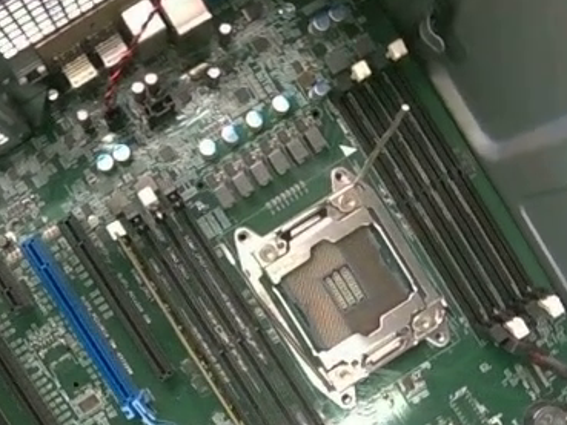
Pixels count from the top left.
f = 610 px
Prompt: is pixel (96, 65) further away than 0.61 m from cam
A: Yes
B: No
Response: B: No

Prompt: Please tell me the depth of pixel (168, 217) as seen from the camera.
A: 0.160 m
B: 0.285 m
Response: B: 0.285 m

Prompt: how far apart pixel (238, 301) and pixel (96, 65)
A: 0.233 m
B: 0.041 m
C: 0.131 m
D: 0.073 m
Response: C: 0.131 m

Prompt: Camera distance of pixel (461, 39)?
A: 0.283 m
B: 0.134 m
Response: A: 0.283 m

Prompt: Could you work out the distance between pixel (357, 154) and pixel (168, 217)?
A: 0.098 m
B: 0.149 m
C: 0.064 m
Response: A: 0.098 m

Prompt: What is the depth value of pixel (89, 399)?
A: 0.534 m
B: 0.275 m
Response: B: 0.275 m

